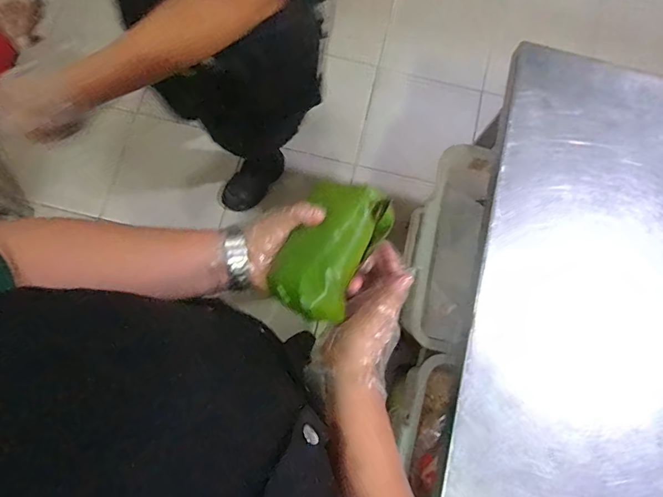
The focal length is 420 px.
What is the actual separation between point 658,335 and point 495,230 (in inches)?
10.57

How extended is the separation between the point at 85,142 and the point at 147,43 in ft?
4.830

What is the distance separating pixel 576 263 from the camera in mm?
593

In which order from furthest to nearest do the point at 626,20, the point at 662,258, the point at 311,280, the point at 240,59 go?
1. the point at 626,20
2. the point at 240,59
3. the point at 662,258
4. the point at 311,280

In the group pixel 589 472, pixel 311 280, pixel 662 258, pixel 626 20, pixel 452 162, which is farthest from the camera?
pixel 626 20

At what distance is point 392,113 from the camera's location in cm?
176.6

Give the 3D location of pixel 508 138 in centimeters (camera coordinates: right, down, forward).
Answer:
(26.4, -16.5, 62.3)

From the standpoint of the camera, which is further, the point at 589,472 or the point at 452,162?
the point at 452,162

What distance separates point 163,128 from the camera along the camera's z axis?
64.45 inches

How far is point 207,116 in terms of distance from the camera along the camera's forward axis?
1.066m

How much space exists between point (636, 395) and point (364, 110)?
1253 mm

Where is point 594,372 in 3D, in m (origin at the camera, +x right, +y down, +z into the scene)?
(0.362, 0.170, 0.573)

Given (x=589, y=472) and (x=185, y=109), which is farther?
(x=185, y=109)

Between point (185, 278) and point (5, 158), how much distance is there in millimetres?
1742

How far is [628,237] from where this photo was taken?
60.3cm

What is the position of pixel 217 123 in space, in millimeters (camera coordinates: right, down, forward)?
(-294, -321, 1074)

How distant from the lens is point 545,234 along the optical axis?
23.49 inches

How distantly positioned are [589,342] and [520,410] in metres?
0.142

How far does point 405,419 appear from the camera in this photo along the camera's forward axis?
0.683 meters

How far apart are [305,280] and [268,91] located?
788 millimetres

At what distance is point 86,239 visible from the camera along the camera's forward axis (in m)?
0.378

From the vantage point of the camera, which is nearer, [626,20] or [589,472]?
[589,472]

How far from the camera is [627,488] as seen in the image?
52.7 centimetres
